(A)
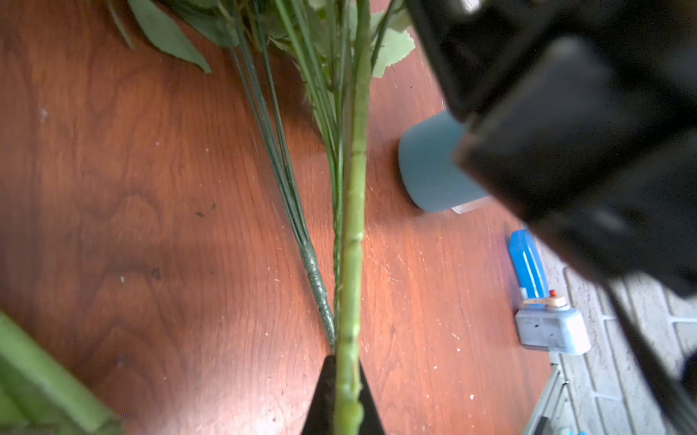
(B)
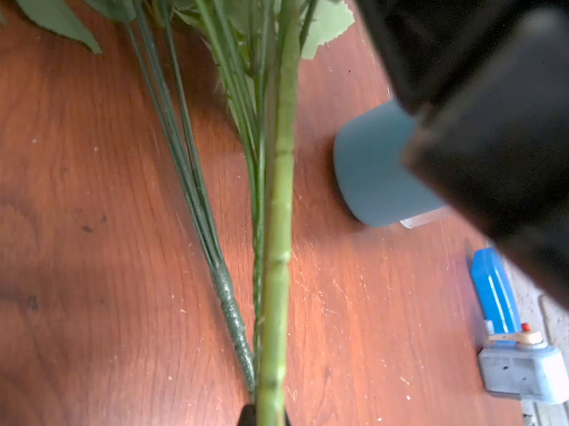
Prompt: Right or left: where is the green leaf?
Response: left

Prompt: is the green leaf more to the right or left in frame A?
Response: left

